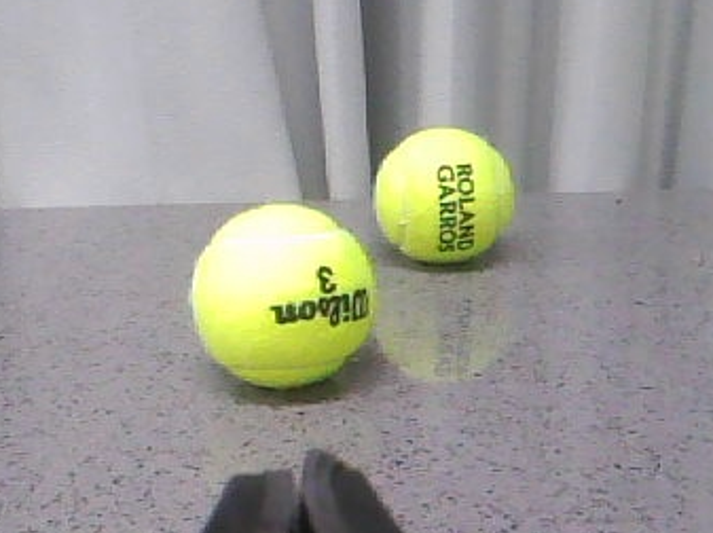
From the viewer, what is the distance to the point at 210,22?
62.6 centimetres

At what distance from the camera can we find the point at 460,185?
49.6 centimetres

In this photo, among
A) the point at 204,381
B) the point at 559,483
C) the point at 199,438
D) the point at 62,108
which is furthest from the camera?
the point at 62,108

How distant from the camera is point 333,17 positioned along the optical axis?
617mm

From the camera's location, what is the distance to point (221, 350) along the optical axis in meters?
0.371

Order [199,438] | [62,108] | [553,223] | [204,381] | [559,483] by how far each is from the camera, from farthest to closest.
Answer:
[62,108] → [553,223] → [204,381] → [199,438] → [559,483]

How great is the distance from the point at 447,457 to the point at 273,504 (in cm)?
23.9

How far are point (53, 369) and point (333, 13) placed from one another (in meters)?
0.294

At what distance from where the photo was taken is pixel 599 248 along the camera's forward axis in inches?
21.76

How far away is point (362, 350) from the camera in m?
0.429

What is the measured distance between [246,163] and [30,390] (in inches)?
11.34

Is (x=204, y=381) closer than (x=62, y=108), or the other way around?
(x=204, y=381)

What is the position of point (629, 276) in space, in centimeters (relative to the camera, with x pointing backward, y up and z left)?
(-51.1, -0.5, -13.1)

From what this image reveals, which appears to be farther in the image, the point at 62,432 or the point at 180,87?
the point at 180,87

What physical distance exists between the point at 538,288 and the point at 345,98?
20.3cm

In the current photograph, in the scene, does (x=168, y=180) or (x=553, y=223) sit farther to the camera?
(x=168, y=180)

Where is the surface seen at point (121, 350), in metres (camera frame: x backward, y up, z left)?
(-0.438, -0.036, 0.100)

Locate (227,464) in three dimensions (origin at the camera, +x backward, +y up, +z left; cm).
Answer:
(-33.8, -6.5, 4.3)

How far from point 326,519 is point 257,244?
0.882 ft

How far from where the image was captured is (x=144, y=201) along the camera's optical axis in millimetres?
669

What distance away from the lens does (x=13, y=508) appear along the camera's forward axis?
31.7 centimetres

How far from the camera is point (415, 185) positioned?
500mm

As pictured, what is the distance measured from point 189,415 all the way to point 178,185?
31.4 centimetres
